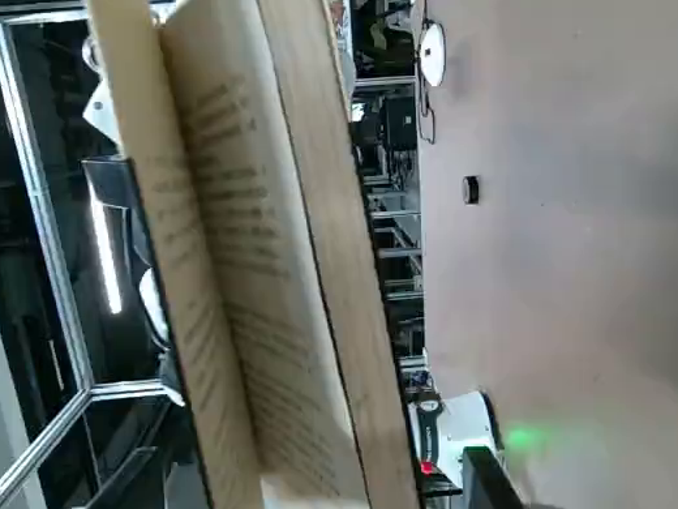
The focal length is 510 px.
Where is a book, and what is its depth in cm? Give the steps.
Pixel: (231, 106)
Edge pixels: (161, 290), (369, 238)
Apparent size = sqrt((369 - 161)^2 + (290 - 238)^2) = 214 px
Physical size ≈ 5.2 cm
Depth = focal length * physical size / apparent size = 510 * 5.2 / 214 = 12.4 cm
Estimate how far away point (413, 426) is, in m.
1.002
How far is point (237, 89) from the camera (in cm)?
12.8
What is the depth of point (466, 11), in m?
0.968
